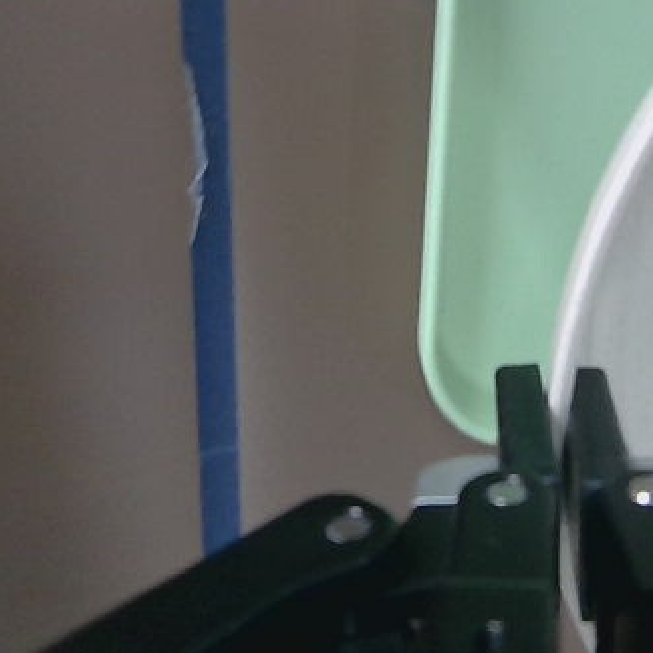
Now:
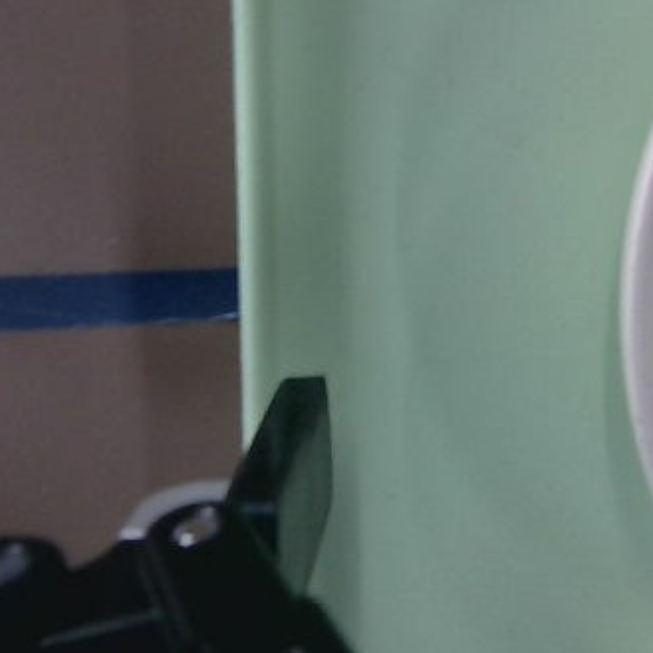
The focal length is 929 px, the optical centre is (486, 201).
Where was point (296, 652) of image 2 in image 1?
on the gripper
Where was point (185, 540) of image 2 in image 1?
on the gripper
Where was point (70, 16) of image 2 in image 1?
out of view
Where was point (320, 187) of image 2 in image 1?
out of view
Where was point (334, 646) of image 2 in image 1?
on the gripper
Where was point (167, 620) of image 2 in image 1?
on the gripper
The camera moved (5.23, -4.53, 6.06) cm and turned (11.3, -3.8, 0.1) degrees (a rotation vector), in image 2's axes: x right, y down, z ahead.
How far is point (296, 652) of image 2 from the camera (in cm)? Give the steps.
Same point in image 1: it moves with the camera, so can't triangulate
Depth ~ 7.8 cm
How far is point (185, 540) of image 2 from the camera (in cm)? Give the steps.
Same point in image 1: it moves with the camera, so can't triangulate
Depth ~ 10.2 cm
